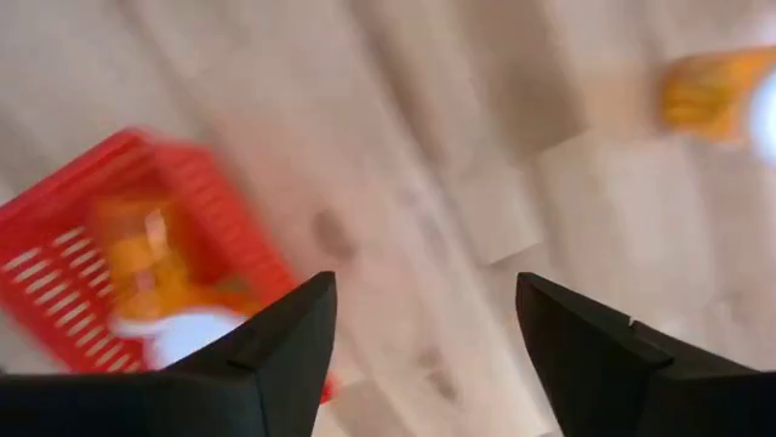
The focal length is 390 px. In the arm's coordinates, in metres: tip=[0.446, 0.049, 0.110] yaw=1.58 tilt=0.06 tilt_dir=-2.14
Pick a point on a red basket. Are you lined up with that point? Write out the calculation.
Red basket: at (55, 279)
Where the gripper would land: (422, 187)
Offset right in the image ~ -0.190 m
Offset up in the image ~ -0.043 m
Image right, in the arm's axes = (cos(yaw), sin(yaw)) = (cos(1.58), sin(1.58)) = (-0.009, 1.000)
Image up, in the arm's axes = (-sin(yaw), cos(yaw)) = (-1.000, -0.009)
Move = offset right * image right + offset up * image up = -0.190 * (-0.009, 1.000) + (-0.043) * (-1.000, -0.009) = (0.045, -0.190) m
New position = tip + move = (0.446, 0.049) + (0.045, -0.190) = (0.491, -0.141) m
Distance to move = sqrt(0.045**2 + (-0.190)**2) = 0.195 m
Lined up (within 0.02 m)? 0.195 >= 0.02, so no
